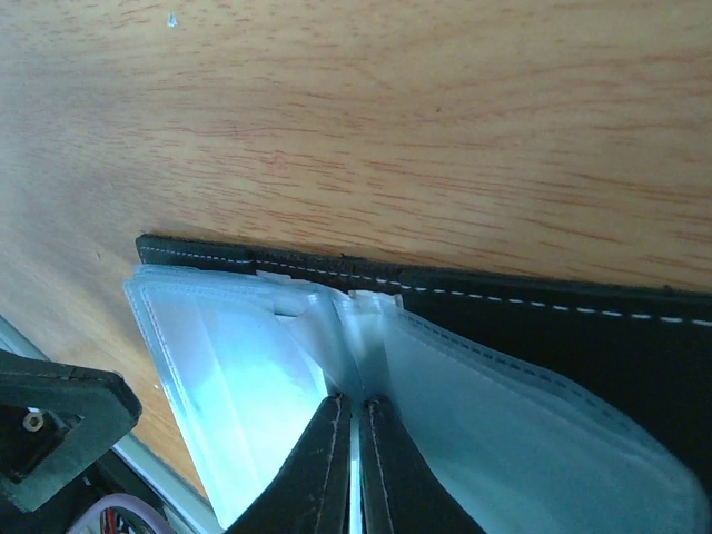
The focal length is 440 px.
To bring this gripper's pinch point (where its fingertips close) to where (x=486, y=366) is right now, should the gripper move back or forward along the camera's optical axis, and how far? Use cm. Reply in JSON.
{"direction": "back", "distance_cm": 2.7}

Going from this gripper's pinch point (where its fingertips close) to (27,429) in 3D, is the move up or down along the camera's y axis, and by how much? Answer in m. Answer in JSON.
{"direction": "down", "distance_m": 0.022}

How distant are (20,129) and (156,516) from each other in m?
0.236

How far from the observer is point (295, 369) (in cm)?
9.7

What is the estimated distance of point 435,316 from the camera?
0.073 metres

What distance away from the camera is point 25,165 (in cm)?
18.3

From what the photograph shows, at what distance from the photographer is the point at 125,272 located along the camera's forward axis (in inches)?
6.27

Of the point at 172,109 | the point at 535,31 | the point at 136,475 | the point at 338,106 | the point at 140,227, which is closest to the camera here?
the point at 535,31

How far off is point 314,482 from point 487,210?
45mm

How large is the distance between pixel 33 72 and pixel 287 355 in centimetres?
12.9

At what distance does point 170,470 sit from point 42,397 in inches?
6.53

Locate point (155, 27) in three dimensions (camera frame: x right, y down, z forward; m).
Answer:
(-0.042, -0.051, 0.093)

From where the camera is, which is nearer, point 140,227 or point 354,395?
point 354,395

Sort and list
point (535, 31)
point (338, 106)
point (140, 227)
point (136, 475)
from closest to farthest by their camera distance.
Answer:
point (535, 31) < point (338, 106) < point (140, 227) < point (136, 475)

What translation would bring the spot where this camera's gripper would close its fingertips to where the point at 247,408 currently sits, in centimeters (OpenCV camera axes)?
(-2.9, 0.5, 2.3)

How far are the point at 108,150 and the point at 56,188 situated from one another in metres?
0.060

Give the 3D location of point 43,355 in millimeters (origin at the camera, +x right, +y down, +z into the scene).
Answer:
(-237, 70, 332)

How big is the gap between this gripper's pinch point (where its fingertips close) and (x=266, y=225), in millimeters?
47

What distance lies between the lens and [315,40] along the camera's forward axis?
0.069 m

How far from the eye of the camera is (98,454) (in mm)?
126

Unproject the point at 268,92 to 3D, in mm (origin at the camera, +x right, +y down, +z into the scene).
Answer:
(-15, -31, 80)

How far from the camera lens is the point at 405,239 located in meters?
0.074

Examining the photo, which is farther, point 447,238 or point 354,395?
point 354,395

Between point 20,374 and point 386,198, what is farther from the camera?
point 20,374

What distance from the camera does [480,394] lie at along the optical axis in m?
0.070

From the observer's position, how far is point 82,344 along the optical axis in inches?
9.58
